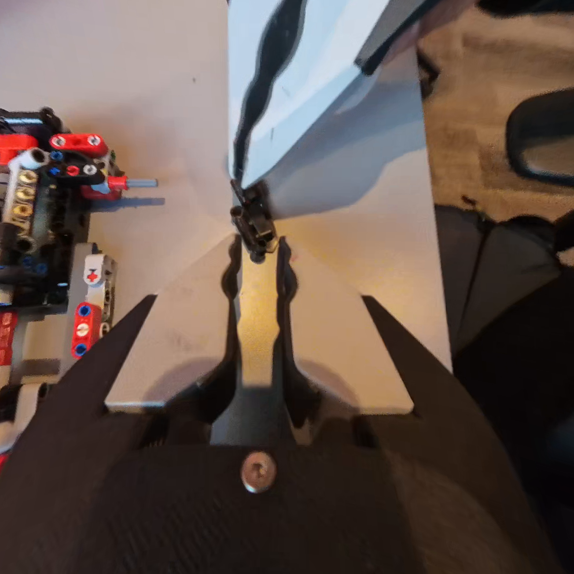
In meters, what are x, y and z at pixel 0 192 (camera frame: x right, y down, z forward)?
(-0.124, -0.041, 0.113)

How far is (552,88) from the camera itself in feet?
3.659

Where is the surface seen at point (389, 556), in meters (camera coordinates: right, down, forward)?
(0.014, 0.037, 0.046)

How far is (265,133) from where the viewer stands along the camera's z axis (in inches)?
4.33

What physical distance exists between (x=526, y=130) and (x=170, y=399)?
291 millimetres

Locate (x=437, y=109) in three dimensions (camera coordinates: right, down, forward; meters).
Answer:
(0.518, -0.629, 1.042)

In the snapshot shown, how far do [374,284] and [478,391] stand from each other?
0.143 meters

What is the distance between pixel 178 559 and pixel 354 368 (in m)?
0.049

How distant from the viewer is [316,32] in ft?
0.301

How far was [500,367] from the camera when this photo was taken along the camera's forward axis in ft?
0.766

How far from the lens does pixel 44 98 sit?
0.158 metres

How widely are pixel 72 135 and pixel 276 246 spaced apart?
113 millimetres

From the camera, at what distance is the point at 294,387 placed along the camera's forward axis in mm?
74

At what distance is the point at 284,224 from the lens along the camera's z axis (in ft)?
0.534

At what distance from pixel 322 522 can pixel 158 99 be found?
0.693 feet

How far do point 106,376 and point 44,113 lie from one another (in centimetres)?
13.6

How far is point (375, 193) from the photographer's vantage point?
0.569ft

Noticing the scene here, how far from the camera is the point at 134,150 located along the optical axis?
0.523 ft
